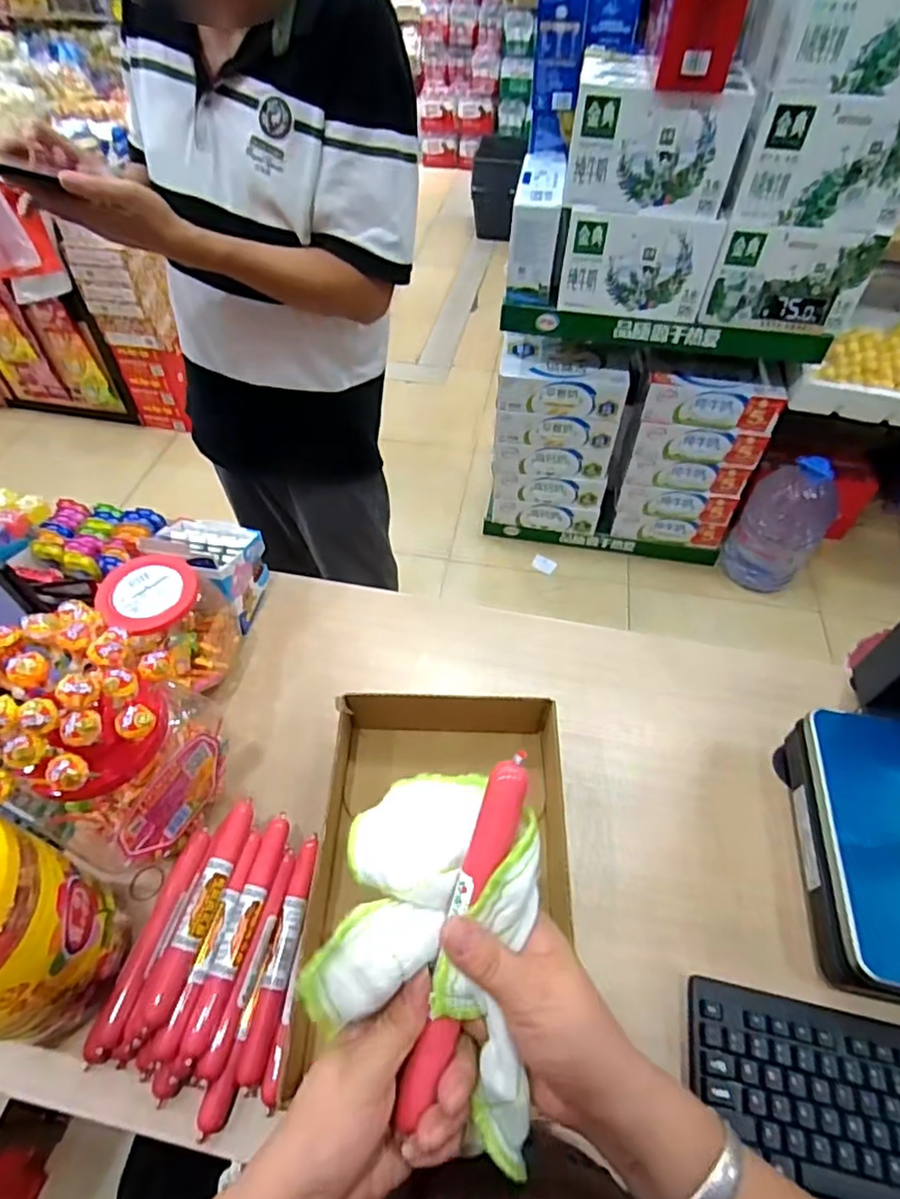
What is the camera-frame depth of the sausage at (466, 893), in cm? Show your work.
Edge pixels: (516, 755), (406, 1136)
Actual size across the line of sight ≈ 21.3 cm
Size in the image = sqrt((516 - 406)^2 + (1136 - 755)^2) = 397 px
Focal length ≈ 600 px
Depth = focal length * actual size / size in the image = 600 * 21.3 / 397 = 32.2 cm
